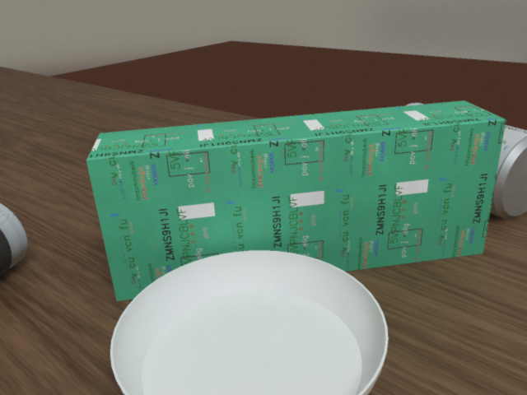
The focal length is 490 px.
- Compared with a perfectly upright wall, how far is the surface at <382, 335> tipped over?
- about 16 degrees
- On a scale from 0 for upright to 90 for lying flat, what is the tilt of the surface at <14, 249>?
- about 10 degrees
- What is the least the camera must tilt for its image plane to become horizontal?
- about 65 degrees
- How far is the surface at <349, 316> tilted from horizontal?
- about 55 degrees
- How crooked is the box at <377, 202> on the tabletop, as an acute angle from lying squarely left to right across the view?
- about 9 degrees
